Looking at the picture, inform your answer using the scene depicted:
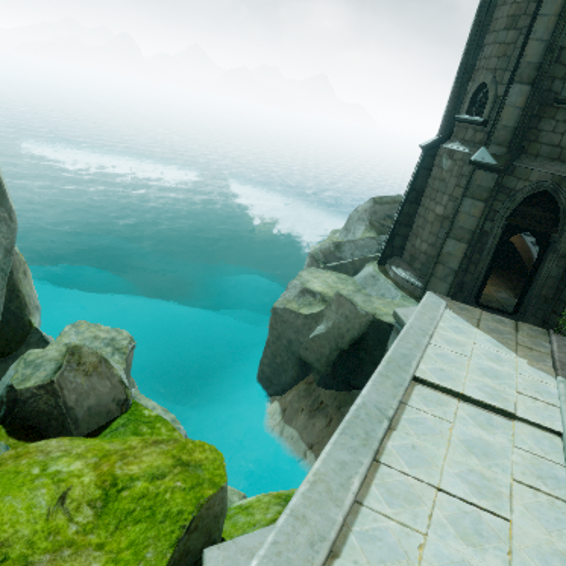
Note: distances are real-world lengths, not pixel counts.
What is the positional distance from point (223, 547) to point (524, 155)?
13.2m

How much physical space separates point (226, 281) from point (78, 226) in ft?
121

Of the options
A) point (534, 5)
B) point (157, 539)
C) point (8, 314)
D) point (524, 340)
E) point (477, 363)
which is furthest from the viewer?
point (534, 5)

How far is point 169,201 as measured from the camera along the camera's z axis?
75844 millimetres

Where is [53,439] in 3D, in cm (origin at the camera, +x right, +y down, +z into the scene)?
(-322, 221, 648)

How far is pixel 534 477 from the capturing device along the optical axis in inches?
292

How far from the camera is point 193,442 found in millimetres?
6597

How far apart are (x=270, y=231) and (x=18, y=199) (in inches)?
1414

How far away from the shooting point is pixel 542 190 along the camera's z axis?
1392cm

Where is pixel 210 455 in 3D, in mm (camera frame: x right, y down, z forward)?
(-1004, 2393, 6383)

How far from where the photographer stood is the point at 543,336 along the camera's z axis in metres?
13.6

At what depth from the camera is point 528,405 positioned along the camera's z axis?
31.1 feet

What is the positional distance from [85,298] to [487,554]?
2248 cm

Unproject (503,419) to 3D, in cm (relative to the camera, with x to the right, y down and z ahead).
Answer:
(414, 261, 900)

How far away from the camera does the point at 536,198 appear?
46.2ft

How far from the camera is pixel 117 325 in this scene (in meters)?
22.6

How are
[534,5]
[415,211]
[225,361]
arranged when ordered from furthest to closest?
[225,361]
[415,211]
[534,5]

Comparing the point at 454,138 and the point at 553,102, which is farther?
the point at 454,138

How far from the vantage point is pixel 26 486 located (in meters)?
5.40

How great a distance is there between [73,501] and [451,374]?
7.62 m

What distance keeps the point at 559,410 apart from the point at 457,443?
3048 millimetres

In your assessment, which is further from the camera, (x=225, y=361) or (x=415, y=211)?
(x=225, y=361)
